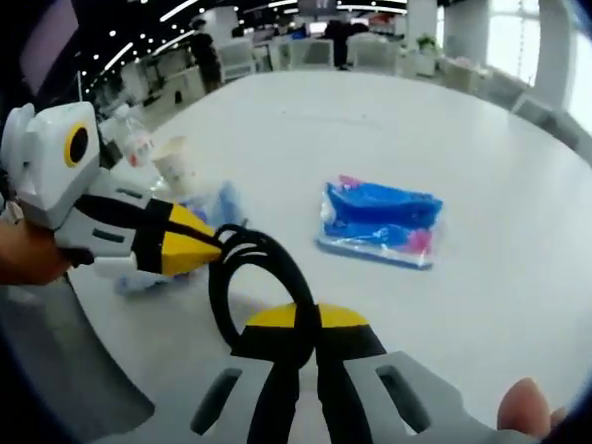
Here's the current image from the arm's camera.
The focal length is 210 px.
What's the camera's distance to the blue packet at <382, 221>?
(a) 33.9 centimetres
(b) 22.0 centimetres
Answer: (b) 22.0 centimetres
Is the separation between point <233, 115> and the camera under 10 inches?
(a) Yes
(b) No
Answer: (b) No
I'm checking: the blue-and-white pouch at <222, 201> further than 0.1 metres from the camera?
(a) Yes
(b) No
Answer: (a) Yes
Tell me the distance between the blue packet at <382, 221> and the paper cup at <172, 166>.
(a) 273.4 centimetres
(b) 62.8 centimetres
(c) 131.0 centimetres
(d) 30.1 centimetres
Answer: (d) 30.1 centimetres
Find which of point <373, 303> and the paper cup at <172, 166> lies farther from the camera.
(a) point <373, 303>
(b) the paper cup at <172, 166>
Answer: (b) the paper cup at <172, 166>
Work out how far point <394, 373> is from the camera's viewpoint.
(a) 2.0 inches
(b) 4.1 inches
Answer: (a) 2.0 inches
